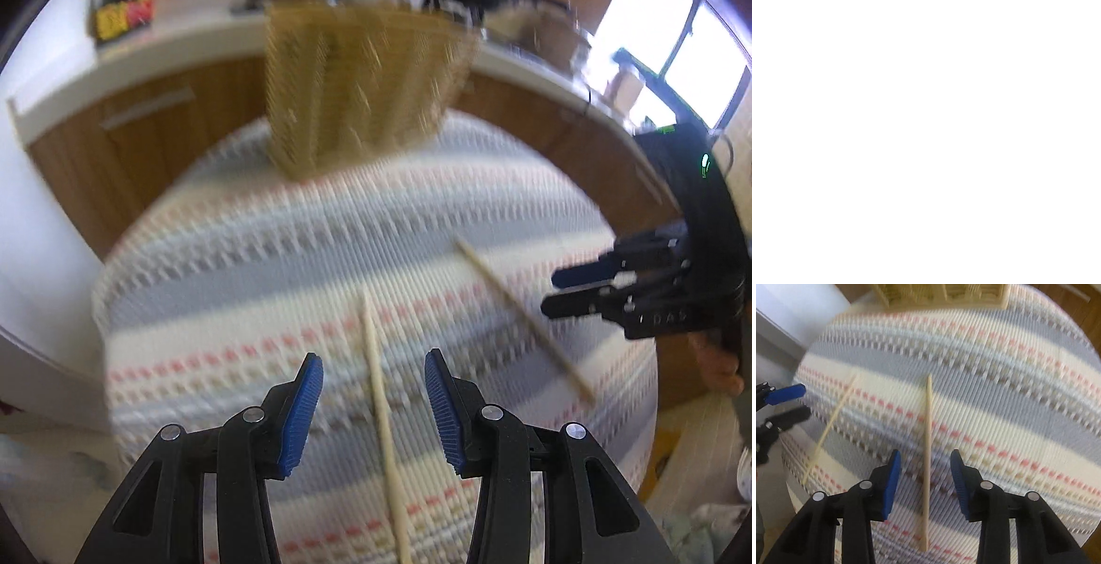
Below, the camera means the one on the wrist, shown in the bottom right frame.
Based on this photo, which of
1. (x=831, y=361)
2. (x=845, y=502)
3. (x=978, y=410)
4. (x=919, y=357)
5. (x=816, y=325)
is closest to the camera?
(x=845, y=502)

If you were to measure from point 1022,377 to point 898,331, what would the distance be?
17.0 cm

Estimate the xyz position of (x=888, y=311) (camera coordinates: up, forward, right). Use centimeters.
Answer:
(16.7, 19.2, -5.9)

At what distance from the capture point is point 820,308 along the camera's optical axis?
1.165ft

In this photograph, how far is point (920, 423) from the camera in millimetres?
171

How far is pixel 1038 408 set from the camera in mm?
145

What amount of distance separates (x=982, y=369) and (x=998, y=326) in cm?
7.0

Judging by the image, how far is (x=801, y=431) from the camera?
0.214m

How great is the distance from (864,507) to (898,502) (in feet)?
0.356

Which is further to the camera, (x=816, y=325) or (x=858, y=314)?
(x=816, y=325)

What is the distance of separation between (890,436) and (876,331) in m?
0.157

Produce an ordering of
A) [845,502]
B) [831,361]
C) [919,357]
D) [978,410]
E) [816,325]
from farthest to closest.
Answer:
[816,325], [831,361], [919,357], [978,410], [845,502]

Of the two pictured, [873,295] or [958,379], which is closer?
[958,379]

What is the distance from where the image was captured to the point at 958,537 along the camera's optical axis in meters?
0.147

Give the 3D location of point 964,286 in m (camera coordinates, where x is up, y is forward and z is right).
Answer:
(0.159, 0.133, 0.043)

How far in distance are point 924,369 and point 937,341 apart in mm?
42

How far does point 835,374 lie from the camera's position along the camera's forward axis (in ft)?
0.683

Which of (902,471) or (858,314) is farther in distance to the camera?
(858,314)

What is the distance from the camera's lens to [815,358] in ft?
0.748

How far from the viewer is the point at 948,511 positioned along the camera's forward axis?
0.505 feet

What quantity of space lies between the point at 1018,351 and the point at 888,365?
6.33 inches

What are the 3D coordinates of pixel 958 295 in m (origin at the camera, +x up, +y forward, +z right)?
(0.157, 0.150, 0.038)

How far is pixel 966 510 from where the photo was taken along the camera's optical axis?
0.078m
